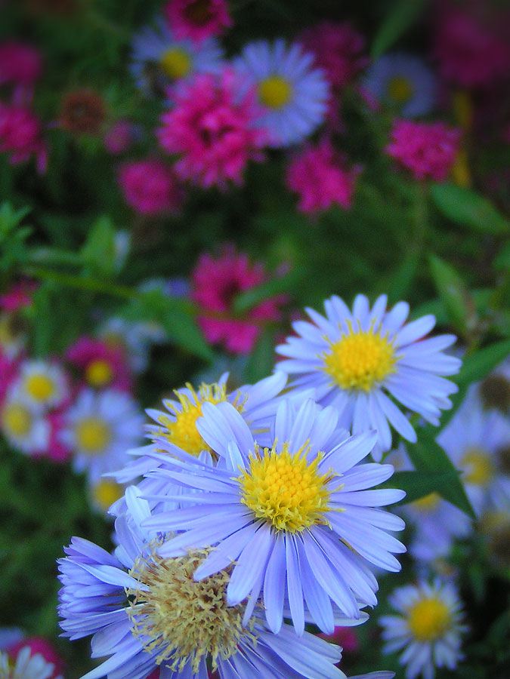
Estimate the depth separation of point (326, 370) relative to point (336, 534). Tell me briefly.
Looks like 2.3 centimeters.

Estimate how far from the lens the aster flower at pixel (285, 514) is. Answer in a sentence.
The aster flower at pixel (285, 514) sits about 12.2 centimeters away.

Can you tell me whether point (205, 501) or point (180, 125) is closer to the camera? Tell me briefly.
Looks like point (205, 501).

